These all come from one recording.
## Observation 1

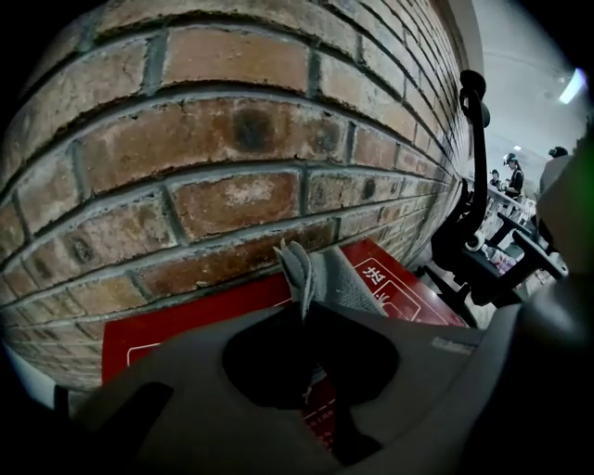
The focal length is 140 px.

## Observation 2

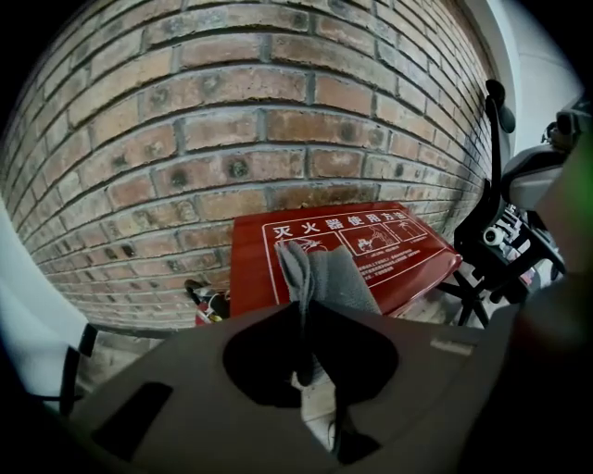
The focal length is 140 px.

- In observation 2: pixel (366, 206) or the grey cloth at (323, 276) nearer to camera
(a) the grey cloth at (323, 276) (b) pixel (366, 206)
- a
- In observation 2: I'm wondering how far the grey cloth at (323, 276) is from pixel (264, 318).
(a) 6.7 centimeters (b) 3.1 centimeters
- a
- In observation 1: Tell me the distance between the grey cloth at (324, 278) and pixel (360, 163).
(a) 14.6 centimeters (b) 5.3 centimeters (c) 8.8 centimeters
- a
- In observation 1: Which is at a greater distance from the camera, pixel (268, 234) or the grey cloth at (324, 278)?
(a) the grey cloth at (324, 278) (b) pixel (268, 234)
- b
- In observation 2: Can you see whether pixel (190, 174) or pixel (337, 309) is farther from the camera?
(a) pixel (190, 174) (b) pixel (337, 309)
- a
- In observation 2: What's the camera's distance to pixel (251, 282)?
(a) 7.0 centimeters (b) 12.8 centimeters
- b
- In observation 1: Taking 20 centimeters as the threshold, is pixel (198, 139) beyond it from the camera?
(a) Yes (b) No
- b
